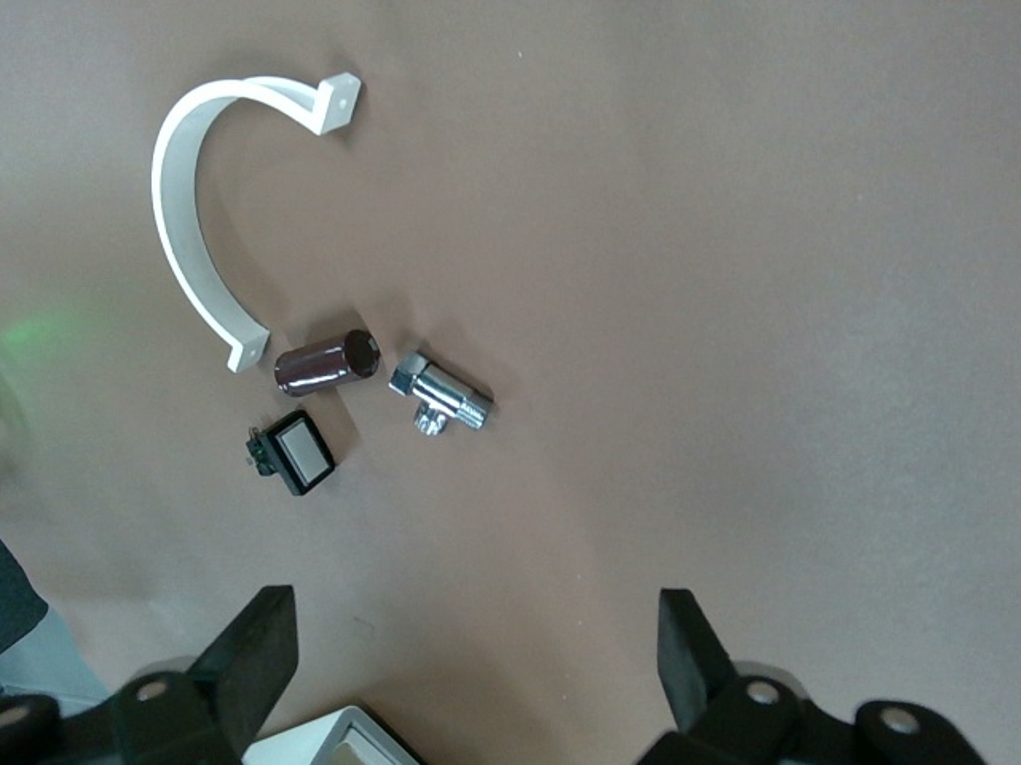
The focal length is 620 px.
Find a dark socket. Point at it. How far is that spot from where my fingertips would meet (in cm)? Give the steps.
Where the fingertips would meet: pixel (476, 623), depth ≈ 16.4 cm
Dark socket: pixel (323, 360), depth ≈ 35.9 cm
Forward = object depth - fingertip depth = 35.9 - 16.4 = 19.5 cm
Right of the fingertips ≈ -10.2 cm
Down from the fingertips ≈ -7.9 cm
Total distance = √(forward² + right² + down²) = √(19.5² + (-10.2)² + (-7.9)²) = 23.4 cm
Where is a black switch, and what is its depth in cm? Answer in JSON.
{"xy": [291, 455], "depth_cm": 40.8}
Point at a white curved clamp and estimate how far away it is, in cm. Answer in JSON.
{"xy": [184, 209], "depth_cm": 36.8}
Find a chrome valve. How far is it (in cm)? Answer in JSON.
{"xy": [439, 394], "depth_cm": 34.9}
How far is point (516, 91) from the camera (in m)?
0.28
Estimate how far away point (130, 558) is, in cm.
61.1
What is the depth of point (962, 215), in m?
0.24
